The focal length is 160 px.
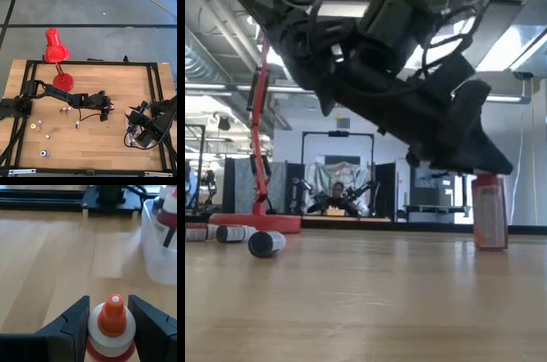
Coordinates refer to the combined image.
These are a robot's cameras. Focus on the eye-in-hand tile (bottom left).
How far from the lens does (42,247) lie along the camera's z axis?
288mm

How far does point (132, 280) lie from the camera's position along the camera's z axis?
23.2 cm

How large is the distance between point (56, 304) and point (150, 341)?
0.15 m

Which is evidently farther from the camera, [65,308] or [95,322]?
[65,308]

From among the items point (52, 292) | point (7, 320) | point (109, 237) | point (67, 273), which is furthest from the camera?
point (109, 237)

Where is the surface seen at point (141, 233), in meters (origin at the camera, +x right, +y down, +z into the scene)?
(0.093, -0.069, 0.277)

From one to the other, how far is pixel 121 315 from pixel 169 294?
167 mm

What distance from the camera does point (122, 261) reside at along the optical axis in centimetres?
25.8

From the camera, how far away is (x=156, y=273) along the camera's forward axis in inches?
8.73

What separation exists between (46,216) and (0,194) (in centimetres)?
15.5

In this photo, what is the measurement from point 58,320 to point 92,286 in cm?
15.8

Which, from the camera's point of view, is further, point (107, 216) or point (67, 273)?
point (107, 216)

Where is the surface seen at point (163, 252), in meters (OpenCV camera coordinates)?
(0.095, -0.026, 0.199)

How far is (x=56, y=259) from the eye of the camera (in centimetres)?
26.5

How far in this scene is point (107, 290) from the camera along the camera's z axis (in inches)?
8.72

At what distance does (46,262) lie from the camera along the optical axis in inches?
10.30

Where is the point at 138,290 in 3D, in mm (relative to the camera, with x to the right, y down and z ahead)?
(70, 24, 220)

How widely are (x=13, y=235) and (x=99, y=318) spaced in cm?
29.5

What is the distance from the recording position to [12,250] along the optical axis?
28.6 centimetres

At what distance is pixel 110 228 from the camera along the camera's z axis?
321mm

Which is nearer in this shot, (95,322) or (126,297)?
(95,322)

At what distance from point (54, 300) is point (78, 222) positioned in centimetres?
19.5

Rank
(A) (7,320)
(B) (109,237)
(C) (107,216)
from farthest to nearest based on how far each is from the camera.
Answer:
(C) (107,216) > (B) (109,237) > (A) (7,320)
